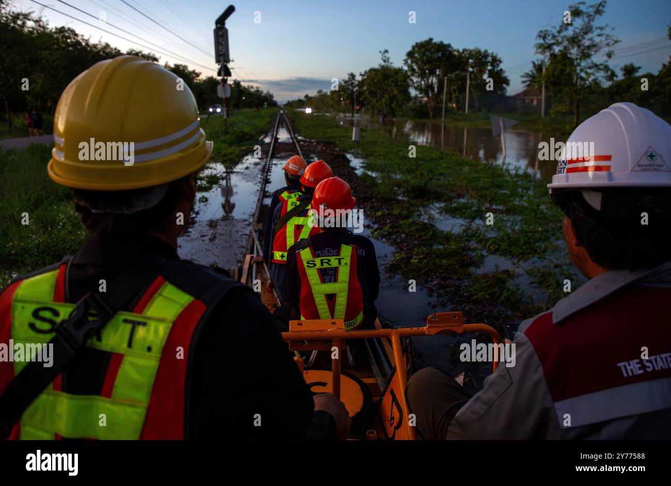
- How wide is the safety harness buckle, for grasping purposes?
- 4.7 centimetres
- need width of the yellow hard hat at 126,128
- 21.7 centimetres
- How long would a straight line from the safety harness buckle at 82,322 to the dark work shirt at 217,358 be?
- 20.7 centimetres
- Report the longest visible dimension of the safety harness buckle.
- 8.6 centimetres
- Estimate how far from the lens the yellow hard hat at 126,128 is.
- 86.0 centimetres
